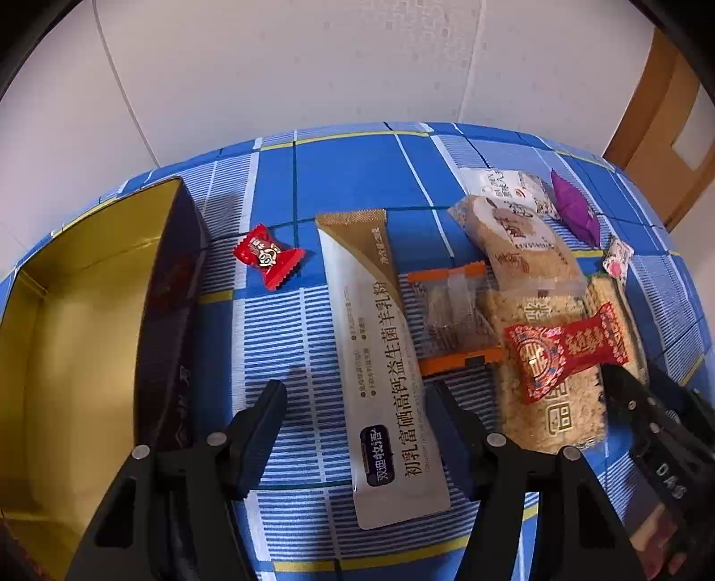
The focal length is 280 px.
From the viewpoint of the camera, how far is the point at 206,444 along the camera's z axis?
0.224 ft

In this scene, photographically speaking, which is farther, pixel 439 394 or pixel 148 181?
pixel 148 181

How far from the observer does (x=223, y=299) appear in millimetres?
152

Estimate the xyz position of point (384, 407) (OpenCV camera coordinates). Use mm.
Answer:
(13, 44, 118)

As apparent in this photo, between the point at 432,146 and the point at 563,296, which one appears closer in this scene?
the point at 563,296

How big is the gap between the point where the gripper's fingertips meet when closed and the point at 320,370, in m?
0.018

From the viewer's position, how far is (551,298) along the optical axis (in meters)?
0.120

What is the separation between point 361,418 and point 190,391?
90mm

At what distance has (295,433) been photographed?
121 mm

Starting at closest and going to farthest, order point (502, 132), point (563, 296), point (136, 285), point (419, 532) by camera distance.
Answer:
point (419, 532), point (563, 296), point (136, 285), point (502, 132)

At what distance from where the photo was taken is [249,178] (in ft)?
0.655

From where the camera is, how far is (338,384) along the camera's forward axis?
0.429 ft

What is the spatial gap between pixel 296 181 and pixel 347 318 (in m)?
0.127

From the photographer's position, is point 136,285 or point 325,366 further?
point 136,285

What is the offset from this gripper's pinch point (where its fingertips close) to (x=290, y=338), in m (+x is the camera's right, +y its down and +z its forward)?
(-0.034, -0.020, 0.011)

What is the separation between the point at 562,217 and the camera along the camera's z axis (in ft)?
0.567

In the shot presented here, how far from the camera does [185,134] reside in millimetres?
224

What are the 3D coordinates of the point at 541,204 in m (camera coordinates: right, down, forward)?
(0.155, -0.089, 0.176)

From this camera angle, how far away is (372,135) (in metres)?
0.224

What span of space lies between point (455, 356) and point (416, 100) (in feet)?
0.989

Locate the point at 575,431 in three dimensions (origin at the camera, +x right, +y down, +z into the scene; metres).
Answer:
(0.112, 0.061, 0.095)

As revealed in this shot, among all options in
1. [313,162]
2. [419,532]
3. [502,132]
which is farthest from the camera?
[502,132]

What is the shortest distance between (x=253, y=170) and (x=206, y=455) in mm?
220

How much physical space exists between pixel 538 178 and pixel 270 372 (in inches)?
10.52

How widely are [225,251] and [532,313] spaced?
187mm

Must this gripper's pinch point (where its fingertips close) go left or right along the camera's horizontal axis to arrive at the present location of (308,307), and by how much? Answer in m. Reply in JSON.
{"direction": "left", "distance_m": 0.025}

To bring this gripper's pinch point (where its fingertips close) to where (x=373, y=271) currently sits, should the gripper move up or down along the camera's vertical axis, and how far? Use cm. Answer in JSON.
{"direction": "up", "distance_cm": 5.6}
